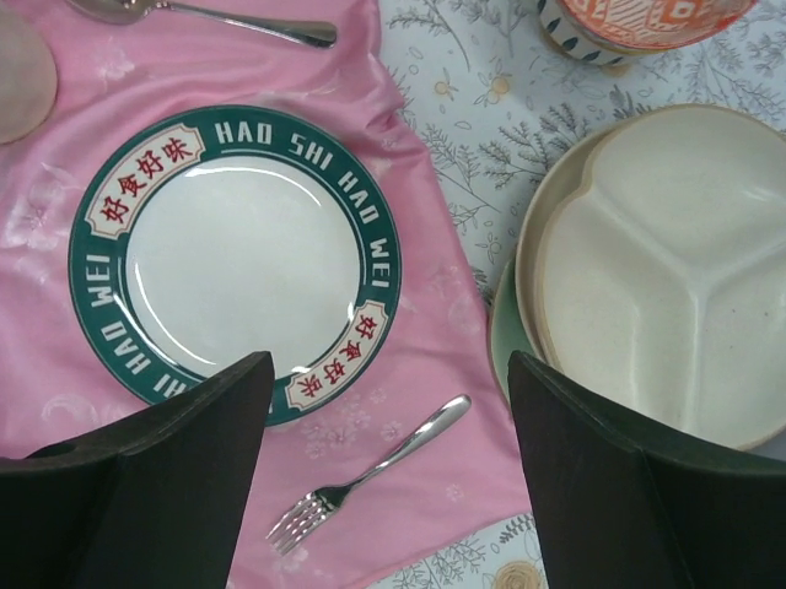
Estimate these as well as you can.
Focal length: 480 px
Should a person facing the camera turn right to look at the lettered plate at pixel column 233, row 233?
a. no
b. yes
b.
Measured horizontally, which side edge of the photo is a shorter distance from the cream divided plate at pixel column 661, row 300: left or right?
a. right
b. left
a.
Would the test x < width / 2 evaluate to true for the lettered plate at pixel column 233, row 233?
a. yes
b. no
a.
